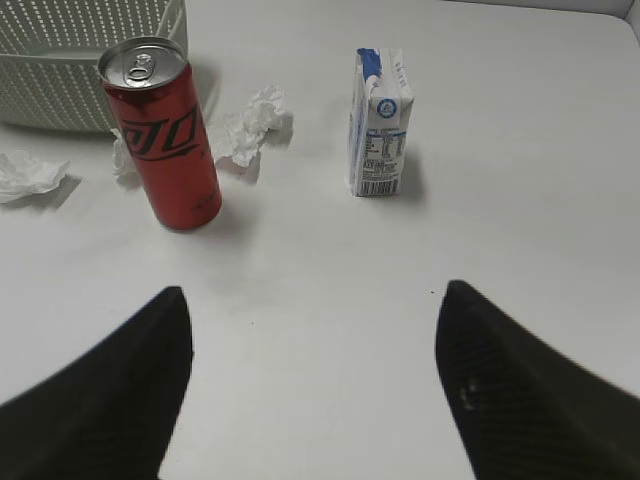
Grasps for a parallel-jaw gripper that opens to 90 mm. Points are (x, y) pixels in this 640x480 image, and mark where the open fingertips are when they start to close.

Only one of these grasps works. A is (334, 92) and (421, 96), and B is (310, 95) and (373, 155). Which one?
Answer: A

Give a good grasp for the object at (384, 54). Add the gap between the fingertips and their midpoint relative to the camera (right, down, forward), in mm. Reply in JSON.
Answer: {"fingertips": [[344, 105], [415, 103]], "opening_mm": 56, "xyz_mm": [45, -91, 382]}

